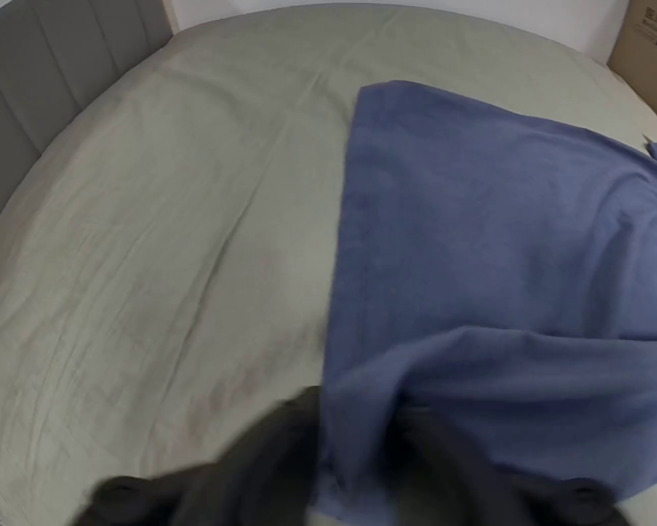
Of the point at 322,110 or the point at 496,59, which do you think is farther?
the point at 496,59

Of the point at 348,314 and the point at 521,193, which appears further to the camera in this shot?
the point at 521,193

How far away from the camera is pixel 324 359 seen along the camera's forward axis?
137mm

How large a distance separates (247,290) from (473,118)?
25.9 centimetres

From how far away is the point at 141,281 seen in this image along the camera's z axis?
17.1cm

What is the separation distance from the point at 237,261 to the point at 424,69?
330 millimetres

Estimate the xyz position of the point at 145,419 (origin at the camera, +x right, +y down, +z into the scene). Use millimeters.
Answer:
(-105, 86, 125)

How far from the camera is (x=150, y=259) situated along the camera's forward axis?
17.9 cm

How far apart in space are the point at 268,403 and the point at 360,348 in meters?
0.053

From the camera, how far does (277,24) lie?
18.94 inches

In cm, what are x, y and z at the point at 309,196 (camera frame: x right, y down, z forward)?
(-1.3, -4.5, 19.2)

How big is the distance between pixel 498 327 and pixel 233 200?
18.8 cm

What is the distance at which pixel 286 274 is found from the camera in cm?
16.4

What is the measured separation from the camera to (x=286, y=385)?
132 millimetres

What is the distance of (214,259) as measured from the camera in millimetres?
173

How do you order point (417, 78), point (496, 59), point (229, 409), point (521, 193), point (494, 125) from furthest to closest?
point (496, 59) → point (417, 78) → point (494, 125) → point (521, 193) → point (229, 409)

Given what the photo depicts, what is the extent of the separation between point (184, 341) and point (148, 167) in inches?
7.36

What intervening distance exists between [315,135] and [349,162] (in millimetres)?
49

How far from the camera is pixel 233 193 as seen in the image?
201 mm

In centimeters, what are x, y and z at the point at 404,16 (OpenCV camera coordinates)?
(15.9, -56.8, 48.0)

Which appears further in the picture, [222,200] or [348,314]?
[222,200]

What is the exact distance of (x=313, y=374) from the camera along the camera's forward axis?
0.134 meters

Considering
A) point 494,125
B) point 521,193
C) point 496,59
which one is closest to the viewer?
point 521,193
